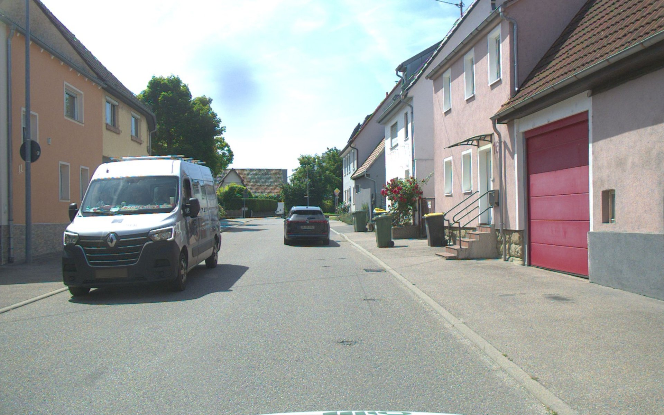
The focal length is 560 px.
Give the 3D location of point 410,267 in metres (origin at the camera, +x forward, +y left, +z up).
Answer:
(13.53, -1.78, -1.45)

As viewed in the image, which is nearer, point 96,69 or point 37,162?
point 37,162

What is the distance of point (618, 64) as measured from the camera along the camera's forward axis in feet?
29.0

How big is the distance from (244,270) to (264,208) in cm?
5963

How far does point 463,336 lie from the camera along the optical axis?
22.3 ft

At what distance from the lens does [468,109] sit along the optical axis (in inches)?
655

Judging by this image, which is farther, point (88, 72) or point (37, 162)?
point (88, 72)

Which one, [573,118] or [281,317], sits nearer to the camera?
[281,317]

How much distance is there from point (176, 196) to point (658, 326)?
910cm

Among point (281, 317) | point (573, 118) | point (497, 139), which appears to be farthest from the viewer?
point (497, 139)

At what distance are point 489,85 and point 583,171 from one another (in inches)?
188

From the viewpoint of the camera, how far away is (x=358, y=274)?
41.2 ft

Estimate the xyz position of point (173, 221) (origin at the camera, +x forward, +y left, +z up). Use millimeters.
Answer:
(10550, 3108, -321)

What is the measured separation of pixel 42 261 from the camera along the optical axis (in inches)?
619

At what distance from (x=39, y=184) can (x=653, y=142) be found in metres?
16.1

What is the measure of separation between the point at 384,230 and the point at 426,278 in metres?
8.06

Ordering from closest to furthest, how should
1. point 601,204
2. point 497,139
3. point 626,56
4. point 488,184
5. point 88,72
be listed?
point 626,56 < point 601,204 < point 497,139 < point 488,184 < point 88,72

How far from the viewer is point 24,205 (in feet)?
51.6

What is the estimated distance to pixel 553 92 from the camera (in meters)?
10.9

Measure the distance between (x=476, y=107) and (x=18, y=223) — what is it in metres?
13.2

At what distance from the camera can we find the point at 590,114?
10.3 meters

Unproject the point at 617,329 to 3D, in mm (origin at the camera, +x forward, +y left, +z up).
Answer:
(6538, -3277, -1395)

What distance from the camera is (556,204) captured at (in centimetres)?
1183
